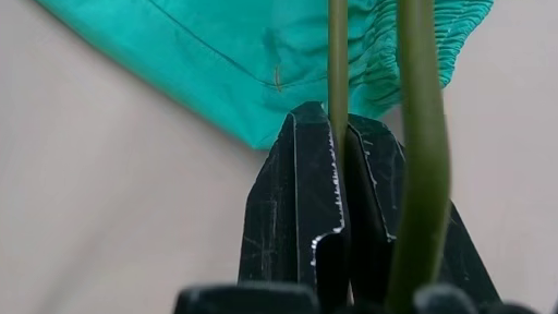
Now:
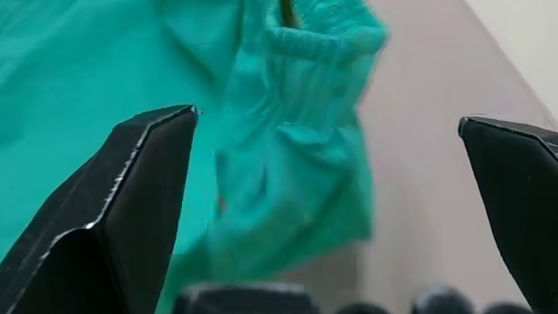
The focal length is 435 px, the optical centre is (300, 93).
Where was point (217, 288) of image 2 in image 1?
on the gripper
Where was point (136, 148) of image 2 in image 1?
on the gripper
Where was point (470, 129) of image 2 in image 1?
on the gripper
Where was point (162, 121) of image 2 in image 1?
on the gripper
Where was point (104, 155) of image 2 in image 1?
on the gripper
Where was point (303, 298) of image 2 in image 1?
on the gripper
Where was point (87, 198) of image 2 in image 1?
on the gripper
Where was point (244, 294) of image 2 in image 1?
on the gripper
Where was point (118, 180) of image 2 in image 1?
on the gripper
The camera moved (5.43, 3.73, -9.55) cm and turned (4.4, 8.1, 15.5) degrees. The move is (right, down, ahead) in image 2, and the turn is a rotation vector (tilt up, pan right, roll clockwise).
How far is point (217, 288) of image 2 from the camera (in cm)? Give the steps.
Same point in image 1: it moves with the camera, so can't triangulate
Estimated depth ≈ 5.1 cm
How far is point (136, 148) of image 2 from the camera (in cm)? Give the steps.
Same point in image 1: it moves with the camera, so can't triangulate
Estimated depth ≈ 6.9 cm
